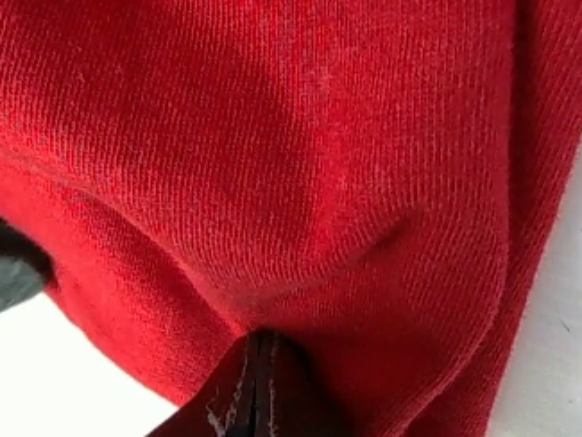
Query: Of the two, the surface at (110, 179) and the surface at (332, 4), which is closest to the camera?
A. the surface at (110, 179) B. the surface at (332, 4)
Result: B
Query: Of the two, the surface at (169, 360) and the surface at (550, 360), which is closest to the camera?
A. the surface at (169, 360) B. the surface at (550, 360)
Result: B
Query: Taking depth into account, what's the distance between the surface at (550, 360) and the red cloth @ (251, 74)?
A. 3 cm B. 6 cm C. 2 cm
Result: B
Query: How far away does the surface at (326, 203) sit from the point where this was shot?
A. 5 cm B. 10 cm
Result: B
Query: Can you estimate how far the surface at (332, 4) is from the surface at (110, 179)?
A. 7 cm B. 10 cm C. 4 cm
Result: C
